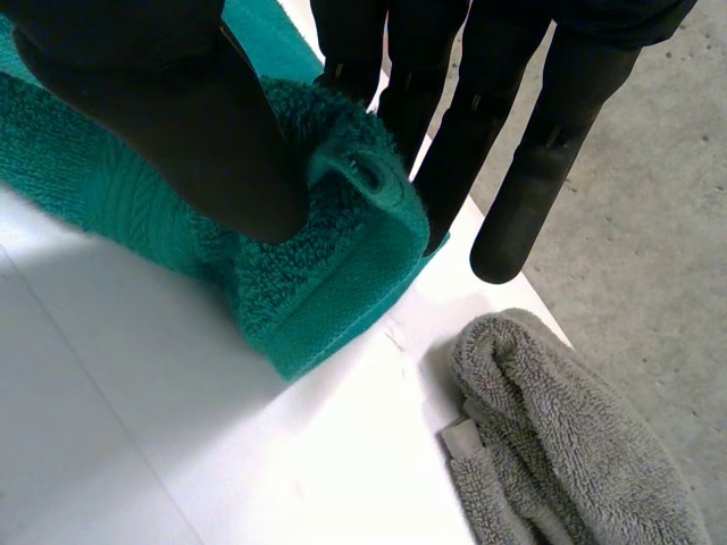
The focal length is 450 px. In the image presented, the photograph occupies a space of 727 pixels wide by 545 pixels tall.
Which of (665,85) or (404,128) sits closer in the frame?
(404,128)

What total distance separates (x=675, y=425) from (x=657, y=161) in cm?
34.5

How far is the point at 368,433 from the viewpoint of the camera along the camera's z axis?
0.209m

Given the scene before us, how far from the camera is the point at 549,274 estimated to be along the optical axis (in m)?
0.596

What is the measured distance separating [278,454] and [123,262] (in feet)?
0.298

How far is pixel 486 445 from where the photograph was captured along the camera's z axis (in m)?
0.244

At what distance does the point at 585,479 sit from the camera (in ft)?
0.691

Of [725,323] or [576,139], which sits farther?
[725,323]

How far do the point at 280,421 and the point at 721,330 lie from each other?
0.585 meters

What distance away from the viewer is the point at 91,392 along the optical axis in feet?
0.430

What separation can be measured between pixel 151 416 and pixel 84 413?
0.019 metres

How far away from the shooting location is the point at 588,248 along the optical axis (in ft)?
1.858

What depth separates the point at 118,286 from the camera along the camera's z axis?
0.507 ft

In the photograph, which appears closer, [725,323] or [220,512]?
[220,512]

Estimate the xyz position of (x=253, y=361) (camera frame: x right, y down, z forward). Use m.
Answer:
(-0.043, 0.038, 0.181)

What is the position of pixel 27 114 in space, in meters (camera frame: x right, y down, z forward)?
(-0.099, -0.046, 0.132)

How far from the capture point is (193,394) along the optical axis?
6.10 inches
